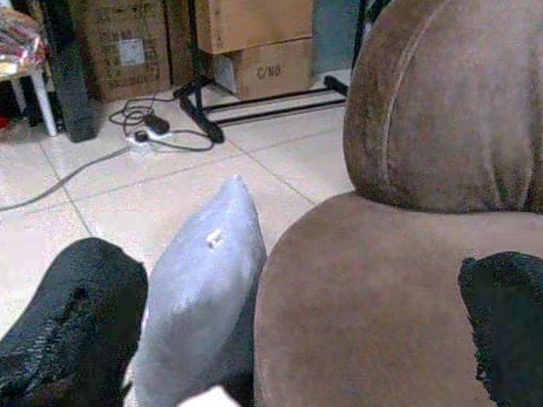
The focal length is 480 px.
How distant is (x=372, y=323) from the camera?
429 mm

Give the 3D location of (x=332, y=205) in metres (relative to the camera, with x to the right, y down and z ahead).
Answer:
(0.082, 0.004, 0.639)

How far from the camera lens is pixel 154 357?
1.746 feet

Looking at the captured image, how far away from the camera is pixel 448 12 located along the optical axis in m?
0.545

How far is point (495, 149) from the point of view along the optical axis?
58.0 cm

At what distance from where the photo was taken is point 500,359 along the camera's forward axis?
0.287ft

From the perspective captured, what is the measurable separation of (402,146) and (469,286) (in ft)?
1.608

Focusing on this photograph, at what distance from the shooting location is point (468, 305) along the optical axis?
0.340ft

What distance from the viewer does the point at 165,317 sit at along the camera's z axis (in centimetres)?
48.8

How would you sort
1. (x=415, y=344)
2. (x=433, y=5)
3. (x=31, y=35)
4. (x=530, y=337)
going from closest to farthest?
1. (x=530, y=337)
2. (x=415, y=344)
3. (x=433, y=5)
4. (x=31, y=35)

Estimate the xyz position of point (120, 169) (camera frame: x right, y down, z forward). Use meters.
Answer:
(-0.465, -0.104, 1.483)

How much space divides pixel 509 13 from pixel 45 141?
1.504 metres

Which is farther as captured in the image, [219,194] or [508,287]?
[219,194]

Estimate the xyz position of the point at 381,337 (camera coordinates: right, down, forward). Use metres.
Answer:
(0.097, 0.117, 0.413)

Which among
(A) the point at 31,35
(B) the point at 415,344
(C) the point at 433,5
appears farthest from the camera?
(A) the point at 31,35

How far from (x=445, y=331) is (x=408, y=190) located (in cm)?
22.5

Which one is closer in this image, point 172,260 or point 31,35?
point 172,260

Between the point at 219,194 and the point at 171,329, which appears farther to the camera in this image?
the point at 219,194

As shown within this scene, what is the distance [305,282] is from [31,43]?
135.6 cm

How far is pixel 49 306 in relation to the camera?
71mm

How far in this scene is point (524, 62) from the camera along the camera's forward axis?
552 millimetres

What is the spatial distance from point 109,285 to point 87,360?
0.049 feet

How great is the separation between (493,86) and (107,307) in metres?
0.575
